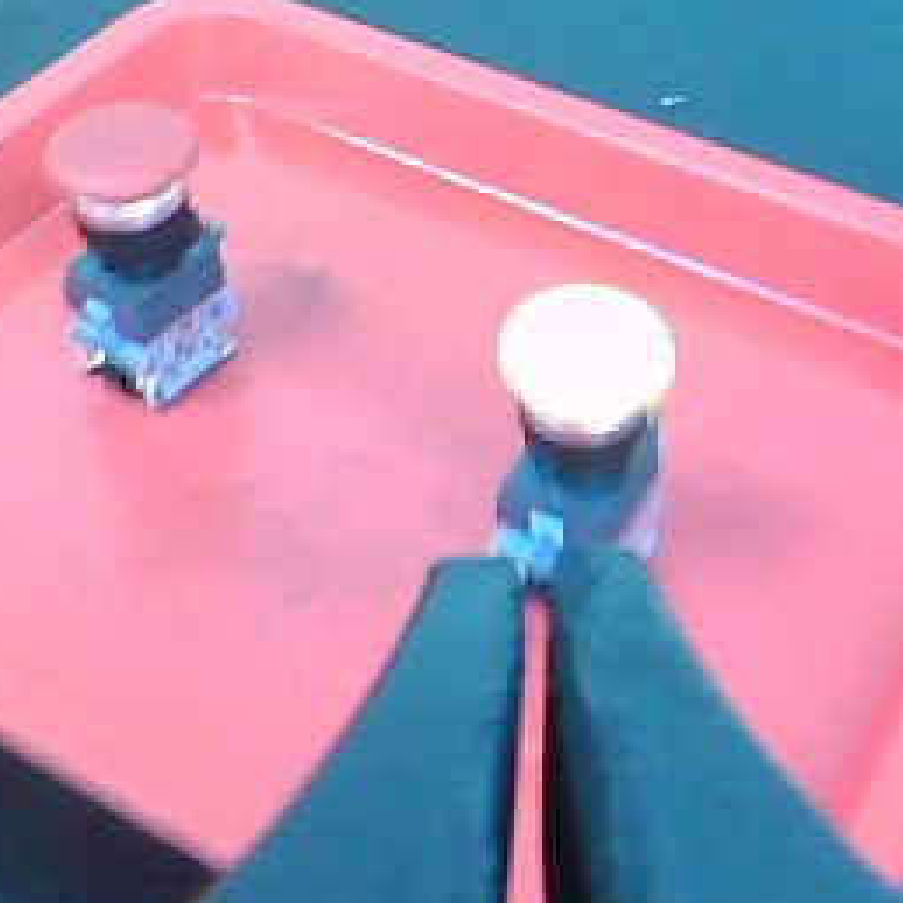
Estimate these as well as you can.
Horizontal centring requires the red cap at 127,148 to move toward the right.
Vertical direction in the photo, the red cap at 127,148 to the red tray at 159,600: down.
